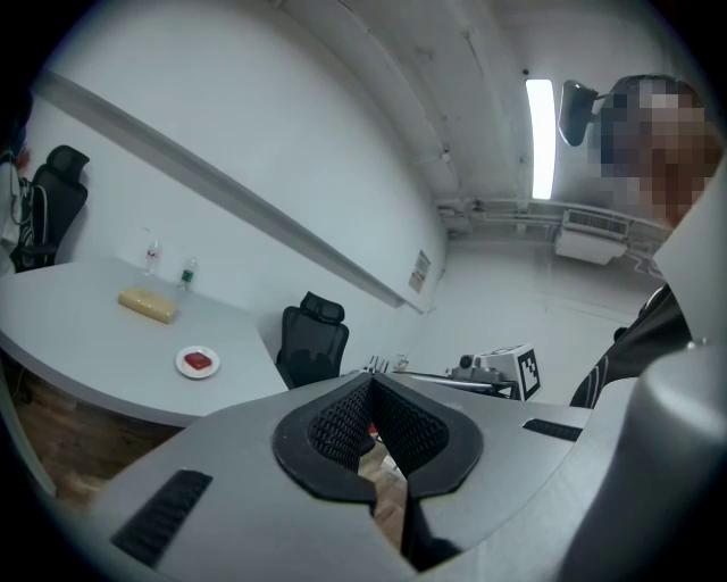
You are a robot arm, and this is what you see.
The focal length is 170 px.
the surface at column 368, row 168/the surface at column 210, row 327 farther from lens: The surface at column 368, row 168
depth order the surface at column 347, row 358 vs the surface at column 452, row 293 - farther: The surface at column 452, row 293
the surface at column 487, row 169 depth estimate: 1.57 meters
